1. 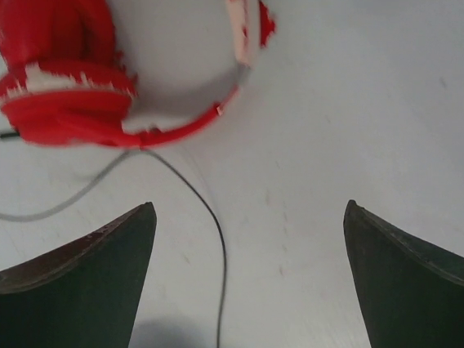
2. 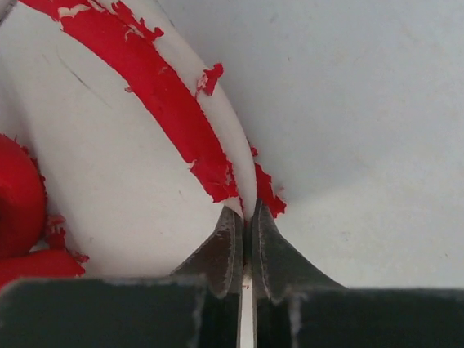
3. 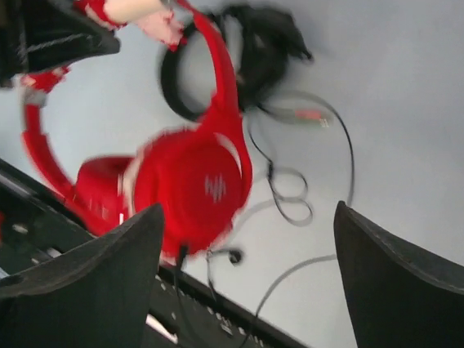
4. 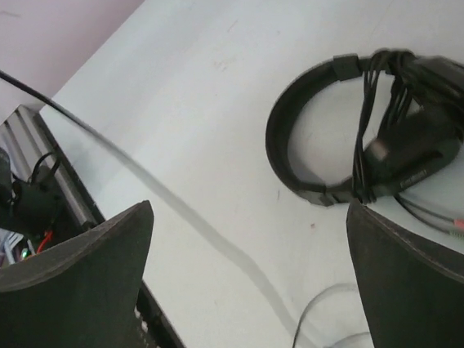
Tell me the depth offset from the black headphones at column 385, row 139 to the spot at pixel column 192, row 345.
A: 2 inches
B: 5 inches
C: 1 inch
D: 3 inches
D
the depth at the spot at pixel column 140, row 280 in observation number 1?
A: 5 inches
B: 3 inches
A
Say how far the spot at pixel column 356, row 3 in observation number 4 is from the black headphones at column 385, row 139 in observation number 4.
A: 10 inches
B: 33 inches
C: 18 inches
A
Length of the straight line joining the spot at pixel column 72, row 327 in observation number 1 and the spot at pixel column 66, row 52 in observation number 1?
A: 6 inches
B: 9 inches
B
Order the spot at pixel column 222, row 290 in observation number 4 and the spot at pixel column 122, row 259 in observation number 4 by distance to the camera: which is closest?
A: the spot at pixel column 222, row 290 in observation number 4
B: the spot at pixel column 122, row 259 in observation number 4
B
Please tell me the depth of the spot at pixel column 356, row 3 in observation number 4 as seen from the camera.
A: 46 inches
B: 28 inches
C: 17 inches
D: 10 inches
C
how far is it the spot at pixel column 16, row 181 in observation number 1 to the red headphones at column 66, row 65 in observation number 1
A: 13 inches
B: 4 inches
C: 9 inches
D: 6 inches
C
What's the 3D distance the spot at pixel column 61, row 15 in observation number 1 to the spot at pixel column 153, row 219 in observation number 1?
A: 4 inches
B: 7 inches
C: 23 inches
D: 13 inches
B
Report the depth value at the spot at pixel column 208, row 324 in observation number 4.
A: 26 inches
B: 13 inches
B
